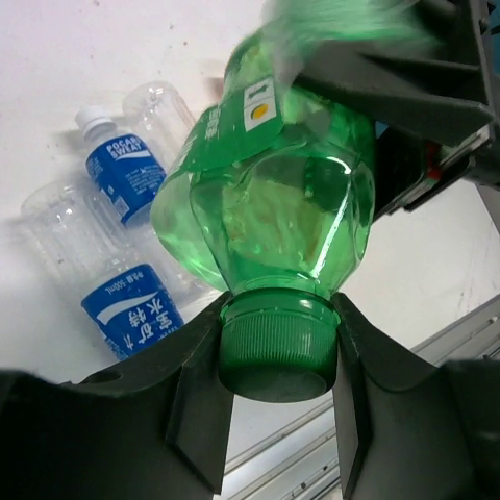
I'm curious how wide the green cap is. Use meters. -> 0.027 meters
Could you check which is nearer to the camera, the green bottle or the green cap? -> The green cap
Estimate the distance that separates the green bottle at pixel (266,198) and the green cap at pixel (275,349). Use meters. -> 0.053 meters
